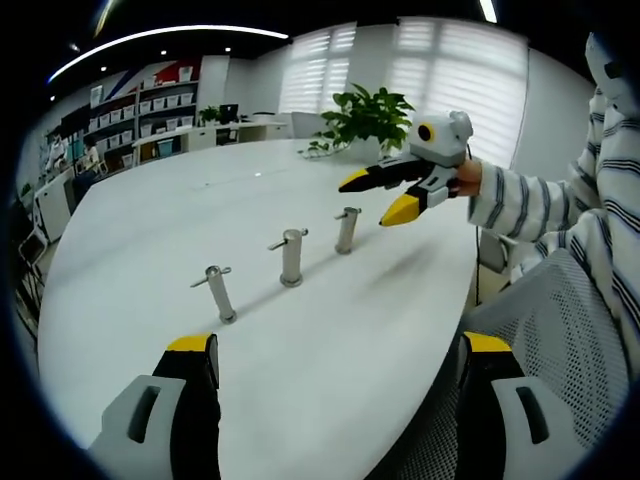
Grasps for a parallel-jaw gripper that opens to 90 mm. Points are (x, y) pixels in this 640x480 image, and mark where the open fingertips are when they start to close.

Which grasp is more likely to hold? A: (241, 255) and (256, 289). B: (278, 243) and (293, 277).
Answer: B

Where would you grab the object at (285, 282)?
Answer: [[254, 260], [315, 253]]

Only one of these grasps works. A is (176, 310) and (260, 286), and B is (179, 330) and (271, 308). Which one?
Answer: A

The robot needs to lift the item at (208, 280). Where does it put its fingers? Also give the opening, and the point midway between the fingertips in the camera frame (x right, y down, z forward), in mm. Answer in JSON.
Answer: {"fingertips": [[208, 317], [227, 277]], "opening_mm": 51, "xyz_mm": [-105, 46, 167]}

